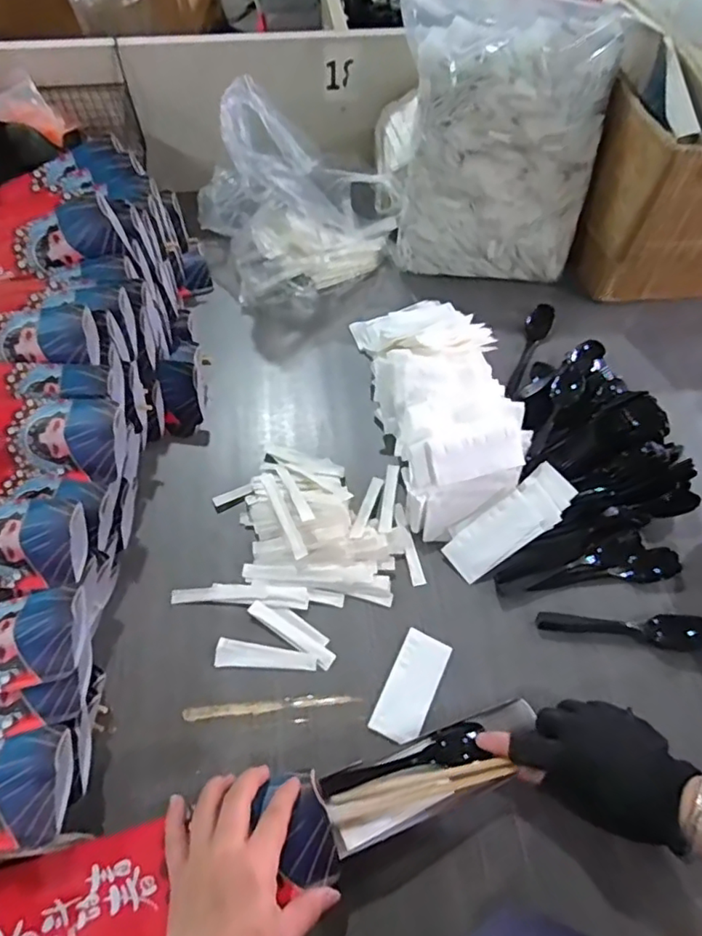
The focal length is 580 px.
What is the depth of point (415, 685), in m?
0.518
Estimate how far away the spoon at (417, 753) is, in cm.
47.0
